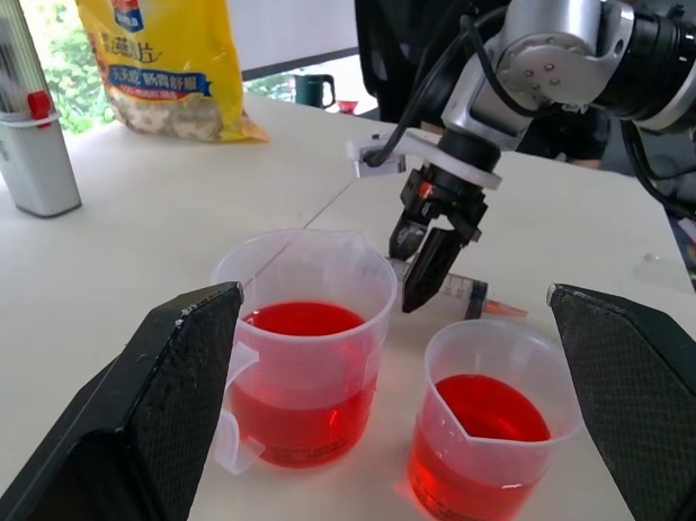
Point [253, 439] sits 0.236m from the camera.
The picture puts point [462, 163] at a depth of 0.299m.
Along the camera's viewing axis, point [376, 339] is 0.213m out.
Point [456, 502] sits 0.213m from the camera.
